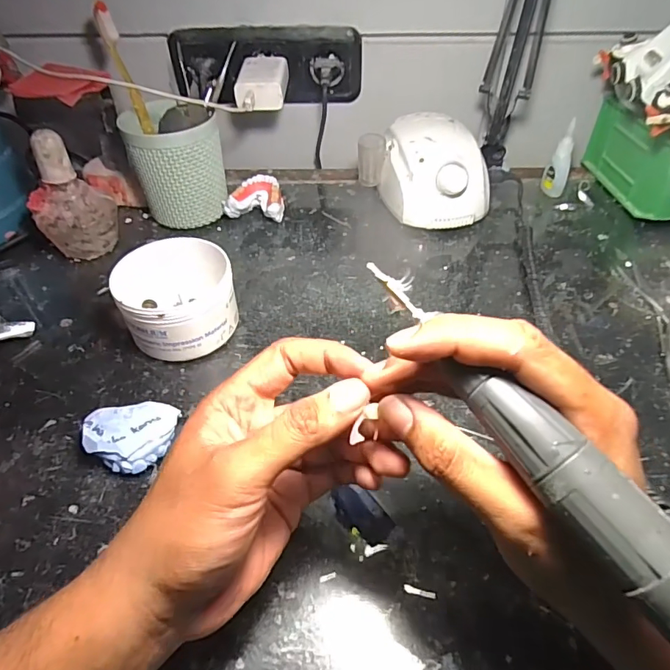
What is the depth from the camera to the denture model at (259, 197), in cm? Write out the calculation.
Edges: (223, 205), (285, 205)
True size parallel to the image plane ≈ 7.0 cm
Size in pixels = 285 - 223 = 62 px
Focal length ≈ 470 px
Depth = focal length * true size / size in pixels = 470 * 7.0 / 62 = 53.1 cm
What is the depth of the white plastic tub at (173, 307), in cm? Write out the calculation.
Edges: (110, 293), (235, 293)
True size parallel to the image plane ≈ 10.3 cm
Size in pixels = 235 - 110 = 125 px
Depth = focal length * true size / size in pixels = 470 * 10.3 / 125 = 38.7 cm
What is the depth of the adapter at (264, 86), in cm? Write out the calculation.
Edges: (261, 54), (261, 111)
True size parallel to the image plane ≈ 6.4 cm
Size in pixels = 111 - 54 = 57 px
Depth = focal length * true size / size in pixels = 470 * 6.4 / 57 = 52.8 cm
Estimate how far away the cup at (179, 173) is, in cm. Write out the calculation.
Edges: (166, 100), (166, 227)
True size parallel to the image plane ≈ 13.7 cm
Size in pixels = 227 - 100 = 127 px
Depth = focal length * true size / size in pixels = 470 * 13.7 / 127 = 50.7 cm
